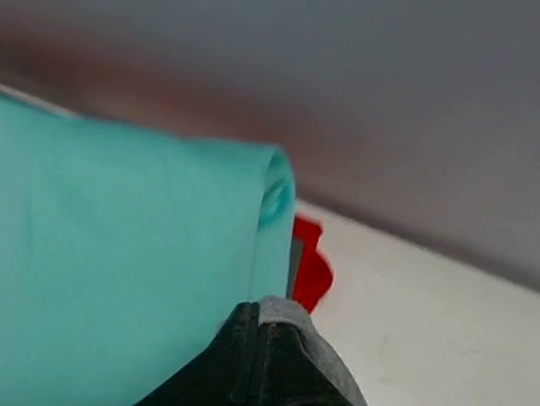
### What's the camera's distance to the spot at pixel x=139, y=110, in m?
0.33

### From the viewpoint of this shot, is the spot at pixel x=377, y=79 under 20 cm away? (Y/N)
N

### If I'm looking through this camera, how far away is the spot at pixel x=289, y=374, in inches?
4

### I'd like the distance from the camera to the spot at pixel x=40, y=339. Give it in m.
0.21

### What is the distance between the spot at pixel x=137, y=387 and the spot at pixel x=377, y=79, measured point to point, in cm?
15

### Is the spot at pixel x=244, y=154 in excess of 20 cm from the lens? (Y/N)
Y

